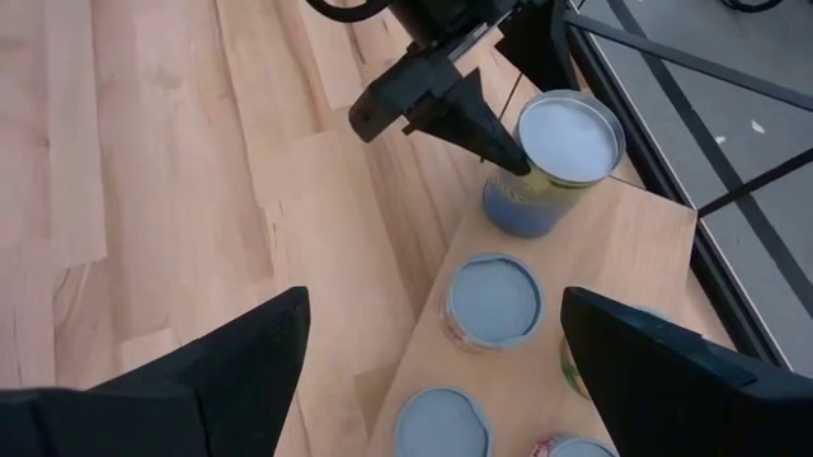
The width of the can at (568, 133) is 6.0 centimetres.
The overall length of the can at (568, 133) works out to 12.2 centimetres.
From where the picture was taken, the can at (568, 133) is about 26.7 centimetres away.
